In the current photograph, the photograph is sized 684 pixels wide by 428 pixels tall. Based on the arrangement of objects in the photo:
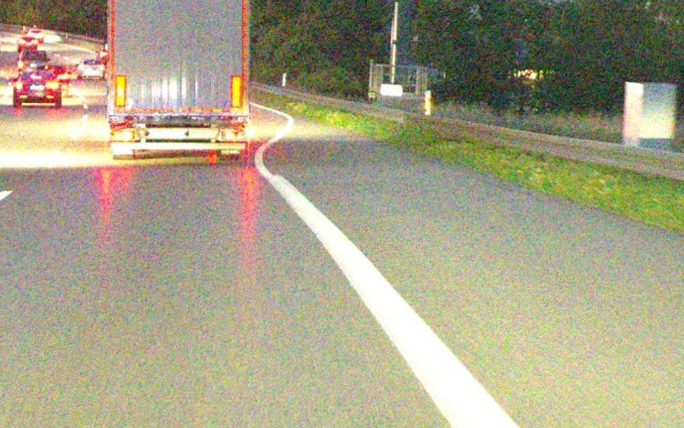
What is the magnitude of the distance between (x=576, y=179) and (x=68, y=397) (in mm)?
24733

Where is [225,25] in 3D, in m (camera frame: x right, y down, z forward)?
(-2.02, -3.25, 45.98)

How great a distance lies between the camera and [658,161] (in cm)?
3381

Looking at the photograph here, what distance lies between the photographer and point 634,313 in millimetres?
17826

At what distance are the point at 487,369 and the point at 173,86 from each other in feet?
105

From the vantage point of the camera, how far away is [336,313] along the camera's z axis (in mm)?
17659

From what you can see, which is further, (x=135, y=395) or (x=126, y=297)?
(x=126, y=297)

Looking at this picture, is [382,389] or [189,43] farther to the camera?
[189,43]

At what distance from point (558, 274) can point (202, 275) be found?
9.46 ft

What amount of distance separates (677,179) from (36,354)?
1872 centimetres

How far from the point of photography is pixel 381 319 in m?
17.2

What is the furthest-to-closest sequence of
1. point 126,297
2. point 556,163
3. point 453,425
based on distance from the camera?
point 556,163 > point 126,297 > point 453,425

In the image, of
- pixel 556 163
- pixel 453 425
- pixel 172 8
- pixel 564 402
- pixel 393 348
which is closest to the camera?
pixel 453 425

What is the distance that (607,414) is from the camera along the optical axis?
12451mm

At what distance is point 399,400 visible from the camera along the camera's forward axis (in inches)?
506

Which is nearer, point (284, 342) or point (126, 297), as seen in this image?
point (284, 342)

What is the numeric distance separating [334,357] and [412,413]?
2.58 meters

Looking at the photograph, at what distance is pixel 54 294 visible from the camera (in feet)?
62.4

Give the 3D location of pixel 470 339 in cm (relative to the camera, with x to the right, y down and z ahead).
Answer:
(77, 75, 1595)

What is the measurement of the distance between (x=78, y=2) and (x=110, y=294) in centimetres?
2715

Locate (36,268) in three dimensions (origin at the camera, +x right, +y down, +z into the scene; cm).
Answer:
(-251, 44, 2175)

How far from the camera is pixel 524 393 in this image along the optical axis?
13301 mm

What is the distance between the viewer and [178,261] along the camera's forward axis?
22.6 metres
